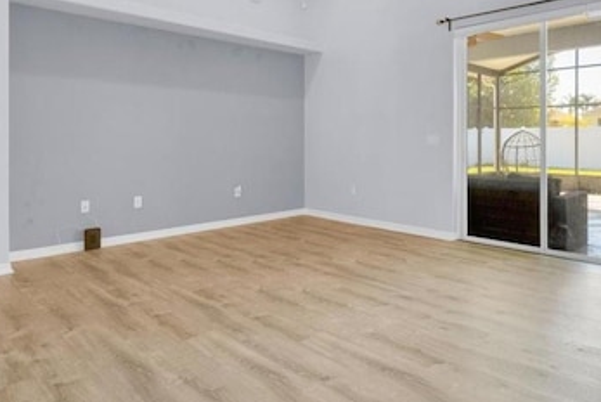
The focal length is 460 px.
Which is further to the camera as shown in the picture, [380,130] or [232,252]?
[380,130]

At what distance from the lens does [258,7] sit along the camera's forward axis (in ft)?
19.9

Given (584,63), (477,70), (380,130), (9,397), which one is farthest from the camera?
(380,130)

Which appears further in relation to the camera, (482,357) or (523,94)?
(523,94)

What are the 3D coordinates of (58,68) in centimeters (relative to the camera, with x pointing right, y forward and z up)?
(-247, 485, 139)

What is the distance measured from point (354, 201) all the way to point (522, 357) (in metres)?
3.95

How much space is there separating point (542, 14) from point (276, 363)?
13.3ft

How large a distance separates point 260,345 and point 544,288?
230 cm

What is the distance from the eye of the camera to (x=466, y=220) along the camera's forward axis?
5.24 metres

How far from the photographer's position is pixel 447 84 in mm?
5104

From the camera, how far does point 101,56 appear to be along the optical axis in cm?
510

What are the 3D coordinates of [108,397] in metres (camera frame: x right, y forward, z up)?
(-0.87, 2.34, -0.88)

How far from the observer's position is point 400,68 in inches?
219

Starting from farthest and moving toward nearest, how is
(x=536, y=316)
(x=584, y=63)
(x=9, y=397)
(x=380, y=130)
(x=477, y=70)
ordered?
(x=380, y=130) → (x=477, y=70) → (x=584, y=63) → (x=536, y=316) → (x=9, y=397)

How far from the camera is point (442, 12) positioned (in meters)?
5.05

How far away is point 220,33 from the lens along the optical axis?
18.3ft

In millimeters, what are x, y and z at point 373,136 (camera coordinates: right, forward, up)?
(979, 6014, 880)

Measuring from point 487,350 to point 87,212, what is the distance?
4.23 metres

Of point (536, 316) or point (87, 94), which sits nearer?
point (536, 316)

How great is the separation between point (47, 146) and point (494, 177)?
470cm

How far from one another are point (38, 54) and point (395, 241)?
4217 millimetres

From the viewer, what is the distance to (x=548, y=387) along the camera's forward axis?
88.2 inches

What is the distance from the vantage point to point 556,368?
2.41 meters
